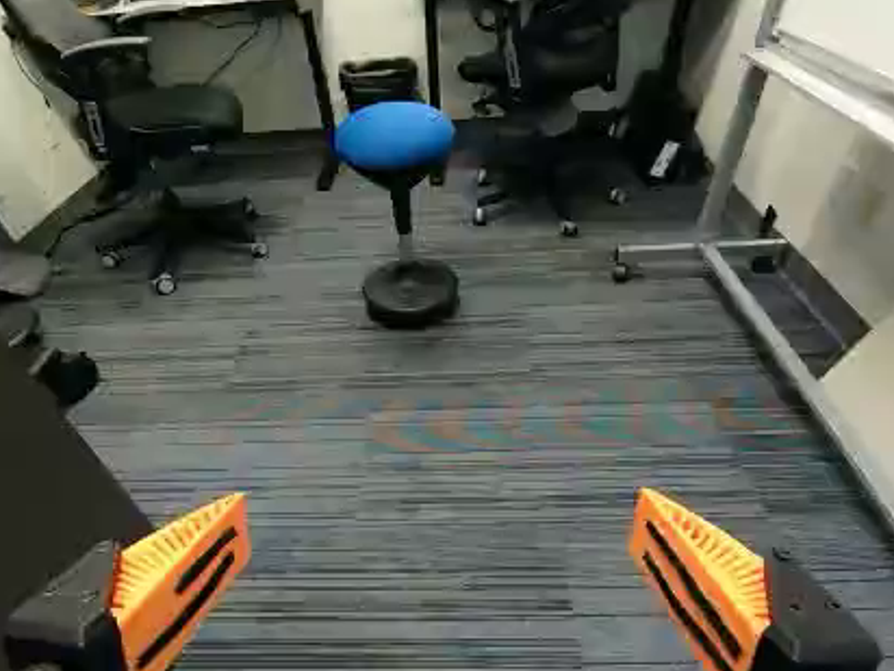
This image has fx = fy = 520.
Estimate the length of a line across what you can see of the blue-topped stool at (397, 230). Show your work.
True size ≈ 61.3 cm
Edge pixels: (394, 102), (400, 326)
Apparent size = √((400 - 394)² + (326 - 102)²) = 224 px
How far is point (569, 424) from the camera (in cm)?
134.2
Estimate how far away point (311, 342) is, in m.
1.66
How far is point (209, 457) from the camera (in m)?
1.34
